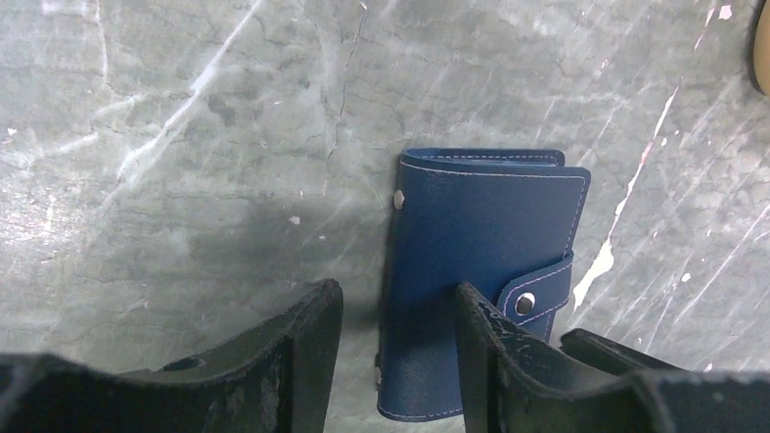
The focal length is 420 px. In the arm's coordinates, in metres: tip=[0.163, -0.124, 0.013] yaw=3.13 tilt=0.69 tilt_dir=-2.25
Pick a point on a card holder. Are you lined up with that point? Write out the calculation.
Card holder: pixel (488, 201)
Spot straight below the gripper: (396, 287)
Error right in the picture ≈ 0.030 m
Error up in the picture ≈ 0.030 m
Picture right, in the arm's axes = (cos(yaw), sin(yaw)) = (cos(3.13), sin(3.13)) = (-1.000, 0.012)
Picture up, in the arm's axes = (-sin(yaw), cos(yaw)) = (-0.012, -1.000)
Move = error right × picture right + error up × picture up = 0.030 × (-1.000, 0.012) + 0.030 × (-0.012, -1.000) = (-0.030, -0.030) m
New position = tip + move = (0.163, -0.124) + (-0.030, -0.030) = (0.133, -0.154) m
Length of the move = √((-0.030)² + (-0.030)²) = 0.042 m
Lined up (within 0.02 m)? 0.042 ≥ 0.02, so no
